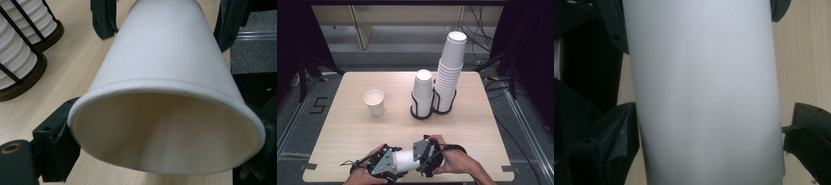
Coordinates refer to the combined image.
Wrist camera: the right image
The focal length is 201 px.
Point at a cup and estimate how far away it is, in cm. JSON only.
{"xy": [703, 103], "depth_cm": 6.5}
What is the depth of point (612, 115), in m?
0.080
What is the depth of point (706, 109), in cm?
6.5
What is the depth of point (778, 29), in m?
0.206
